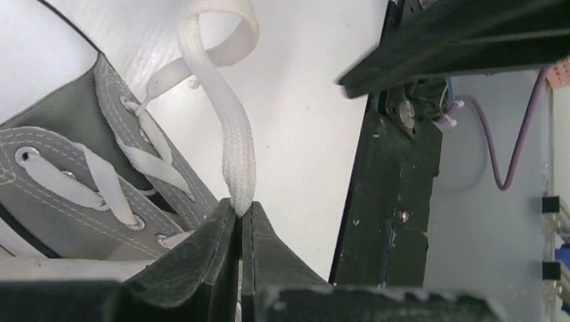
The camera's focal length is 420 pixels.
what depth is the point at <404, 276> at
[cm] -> 41.1 centimeters.
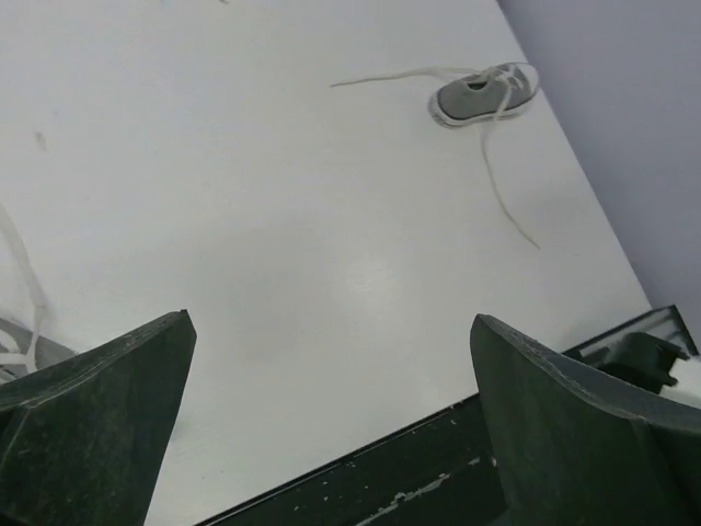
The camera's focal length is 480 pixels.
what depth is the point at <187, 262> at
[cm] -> 52.0 centimeters.
